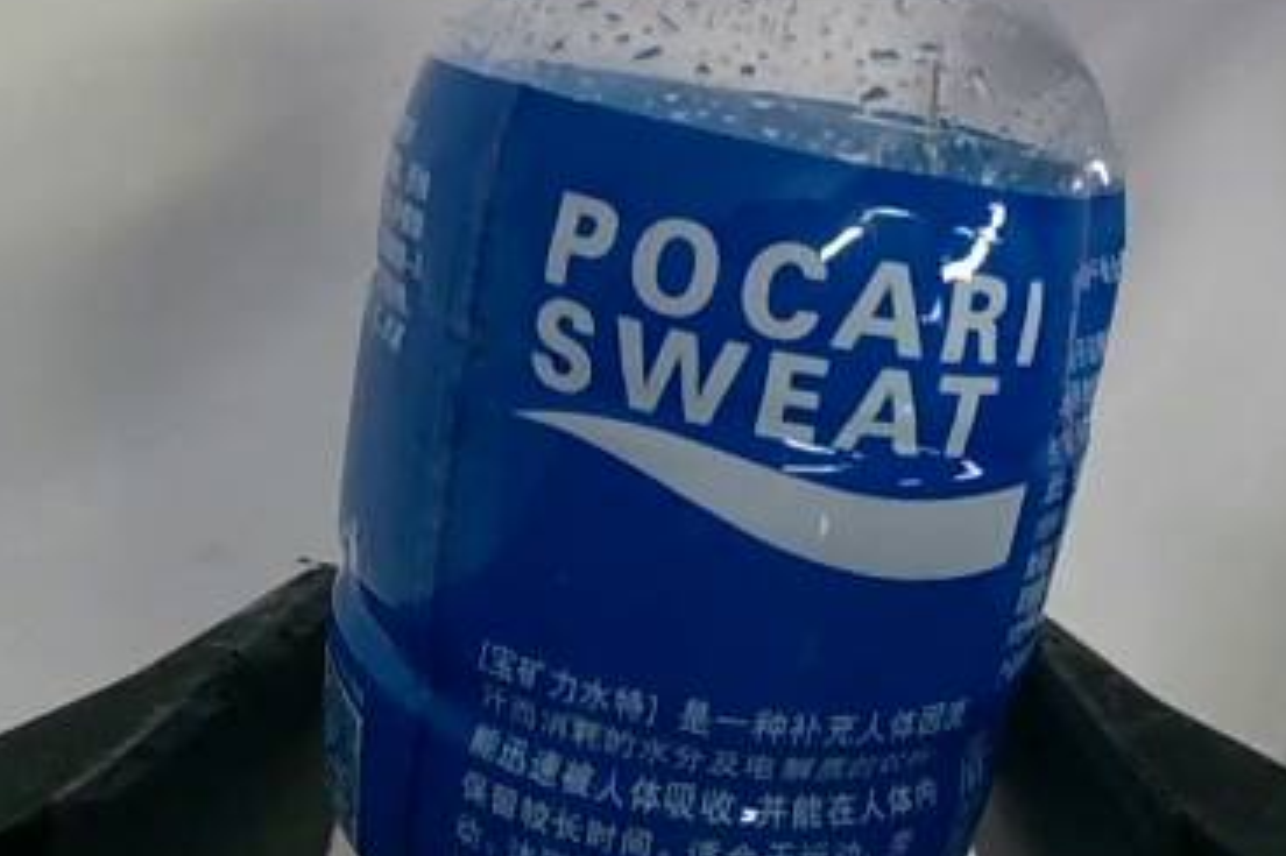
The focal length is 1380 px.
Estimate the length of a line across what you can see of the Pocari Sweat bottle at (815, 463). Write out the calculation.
True size ≈ 5.6 cm
Opposite edges: (353, 402), (1067, 497)
Apparent size = √((1067 − 353)² + (497 − 402)²) = 720 px
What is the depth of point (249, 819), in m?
0.11
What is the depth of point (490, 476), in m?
0.10
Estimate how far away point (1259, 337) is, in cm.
46.4
